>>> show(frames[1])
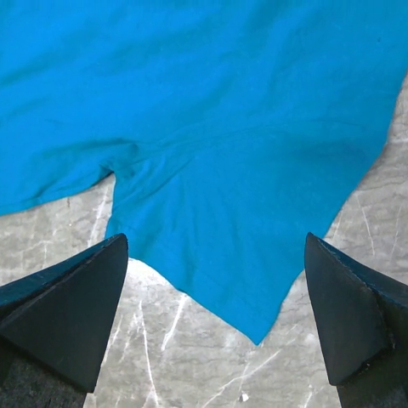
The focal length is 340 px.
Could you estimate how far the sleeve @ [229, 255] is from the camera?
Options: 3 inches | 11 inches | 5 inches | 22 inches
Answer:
11 inches
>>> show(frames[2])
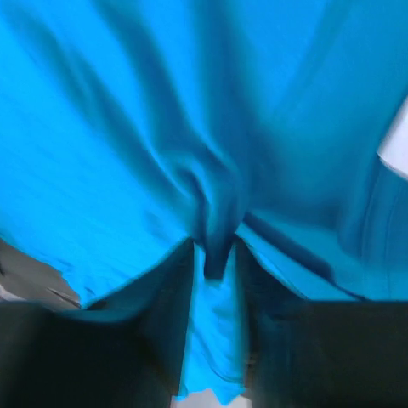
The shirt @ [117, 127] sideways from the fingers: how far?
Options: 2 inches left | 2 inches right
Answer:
2 inches left
